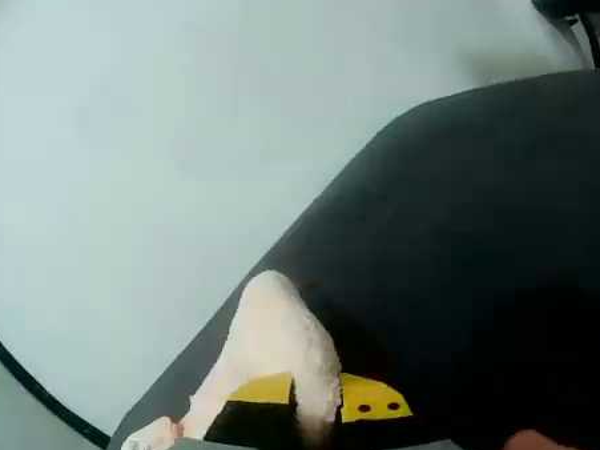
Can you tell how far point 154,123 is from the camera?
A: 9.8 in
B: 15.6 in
B

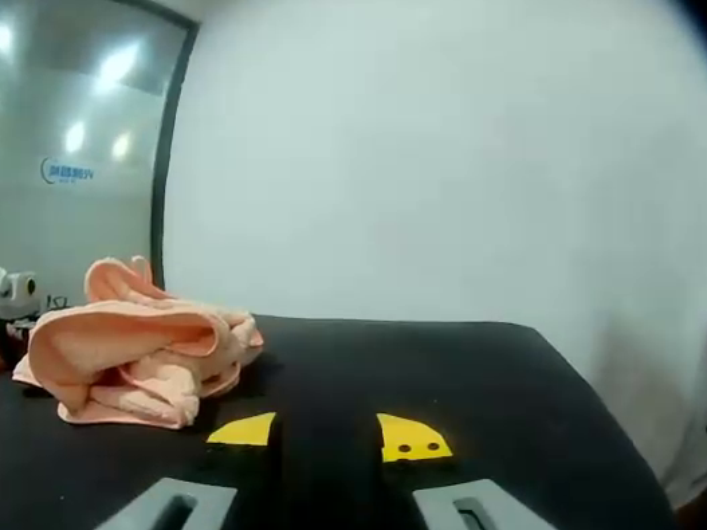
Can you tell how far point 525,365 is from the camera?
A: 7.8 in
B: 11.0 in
B

